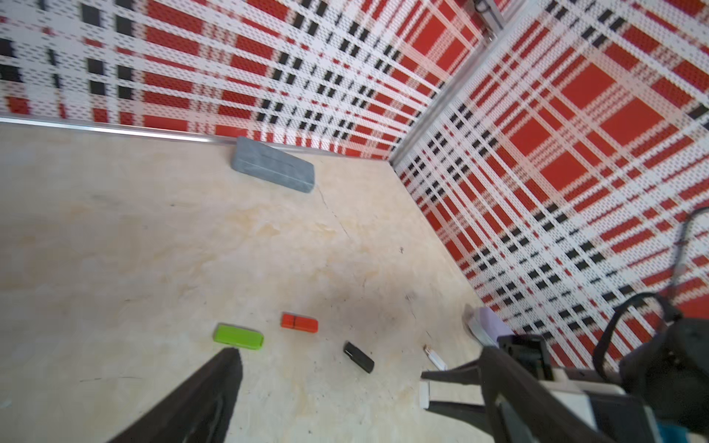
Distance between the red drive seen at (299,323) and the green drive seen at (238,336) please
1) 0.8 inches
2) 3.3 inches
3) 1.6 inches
2)

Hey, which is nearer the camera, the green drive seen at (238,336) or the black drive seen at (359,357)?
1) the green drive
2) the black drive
1)

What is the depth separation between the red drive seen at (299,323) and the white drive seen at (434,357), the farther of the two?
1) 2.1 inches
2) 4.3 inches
2)

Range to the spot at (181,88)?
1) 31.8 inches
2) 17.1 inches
2)

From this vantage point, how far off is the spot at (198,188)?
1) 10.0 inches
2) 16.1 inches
2)

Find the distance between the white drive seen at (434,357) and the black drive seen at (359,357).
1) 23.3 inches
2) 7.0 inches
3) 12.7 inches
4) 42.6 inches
2)

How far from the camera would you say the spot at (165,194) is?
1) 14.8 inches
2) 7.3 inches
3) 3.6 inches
1)

